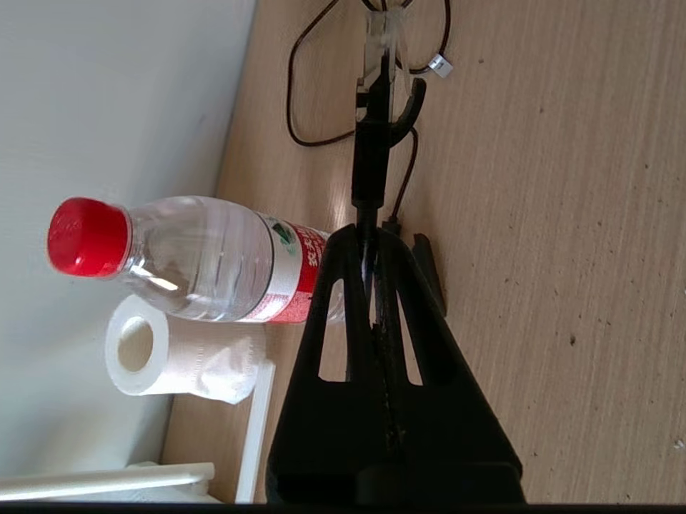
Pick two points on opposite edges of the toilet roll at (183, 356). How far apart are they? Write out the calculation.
True span ≈ 12.3 cm
Endpoints: (106, 339), (256, 374)
Span in the image = √((256 − 106)² + (374 − 339)²) = 154 px
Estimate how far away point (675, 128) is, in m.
0.263
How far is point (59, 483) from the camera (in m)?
0.336
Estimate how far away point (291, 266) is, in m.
0.275
